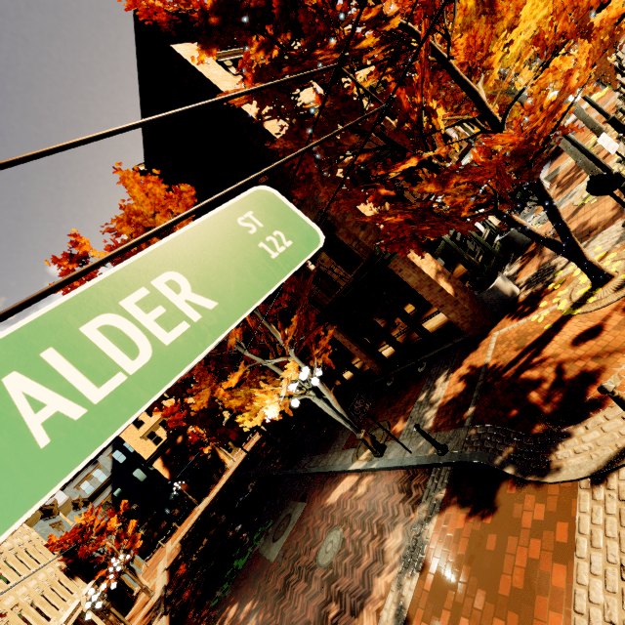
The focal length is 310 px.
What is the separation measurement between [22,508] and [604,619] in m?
5.23

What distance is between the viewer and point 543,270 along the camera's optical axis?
30.3 feet

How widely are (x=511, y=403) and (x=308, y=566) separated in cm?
687

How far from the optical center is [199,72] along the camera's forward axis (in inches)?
378

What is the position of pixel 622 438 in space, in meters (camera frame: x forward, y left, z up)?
(4.30, -4.27, -1.74)

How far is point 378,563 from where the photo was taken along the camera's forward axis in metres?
6.43

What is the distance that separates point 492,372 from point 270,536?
34.0ft

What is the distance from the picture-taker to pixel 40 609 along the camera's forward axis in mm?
17297

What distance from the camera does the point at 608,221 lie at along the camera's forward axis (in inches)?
328

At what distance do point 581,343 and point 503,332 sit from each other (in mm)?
2548

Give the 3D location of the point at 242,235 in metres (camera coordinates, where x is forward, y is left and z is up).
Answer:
(1.49, 0.33, 0.37)

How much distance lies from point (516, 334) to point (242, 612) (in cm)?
1152

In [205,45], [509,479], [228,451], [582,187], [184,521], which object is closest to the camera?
[509,479]

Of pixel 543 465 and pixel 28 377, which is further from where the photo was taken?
pixel 543 465

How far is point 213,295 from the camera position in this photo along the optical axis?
4.25 ft

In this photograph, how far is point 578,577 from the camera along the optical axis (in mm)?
3654

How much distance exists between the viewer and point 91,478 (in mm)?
42938

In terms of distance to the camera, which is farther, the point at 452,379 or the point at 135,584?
the point at 135,584

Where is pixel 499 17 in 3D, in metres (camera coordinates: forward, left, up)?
(8.55, -5.12, 8.09)

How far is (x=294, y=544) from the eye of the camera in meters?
10.1

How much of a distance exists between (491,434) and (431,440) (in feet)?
4.17

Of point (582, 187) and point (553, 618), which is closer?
point (553, 618)

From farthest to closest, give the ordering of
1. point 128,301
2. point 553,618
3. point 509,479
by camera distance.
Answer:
point 509,479 > point 553,618 > point 128,301
